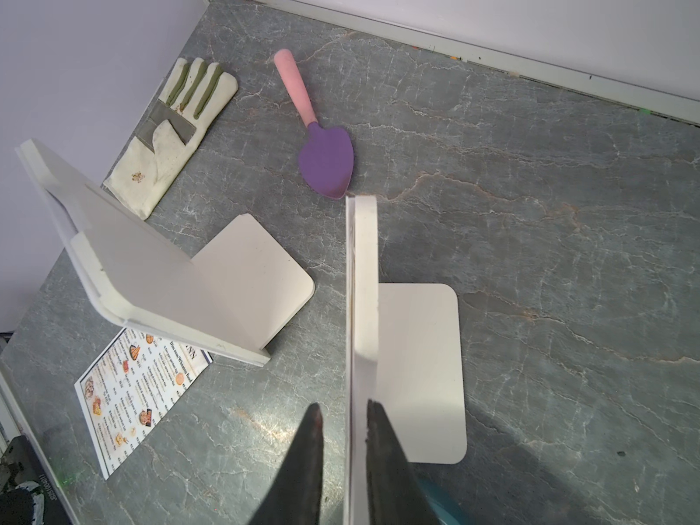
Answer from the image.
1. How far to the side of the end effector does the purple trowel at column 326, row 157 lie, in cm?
Left by 2.1 cm
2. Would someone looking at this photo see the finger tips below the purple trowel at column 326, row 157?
Yes
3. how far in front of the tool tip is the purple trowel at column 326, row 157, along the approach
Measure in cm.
~31.2 cm
